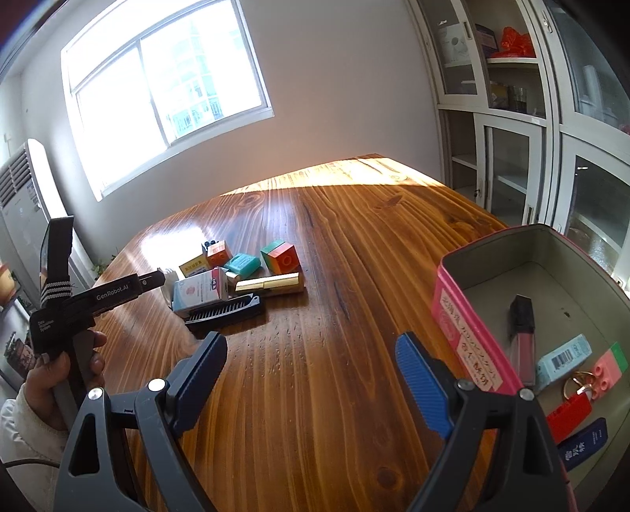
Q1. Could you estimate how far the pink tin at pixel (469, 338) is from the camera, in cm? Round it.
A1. roughly 14 centimetres

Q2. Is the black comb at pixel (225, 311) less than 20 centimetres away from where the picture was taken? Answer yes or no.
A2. no

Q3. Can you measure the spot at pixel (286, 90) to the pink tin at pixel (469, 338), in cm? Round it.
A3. roughly 134 centimetres

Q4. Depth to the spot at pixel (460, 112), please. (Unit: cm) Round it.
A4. roughly 102 centimetres

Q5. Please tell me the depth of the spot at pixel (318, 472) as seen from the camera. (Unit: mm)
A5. roughly 124 millimetres

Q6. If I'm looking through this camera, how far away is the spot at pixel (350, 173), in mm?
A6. roughly 616 millimetres

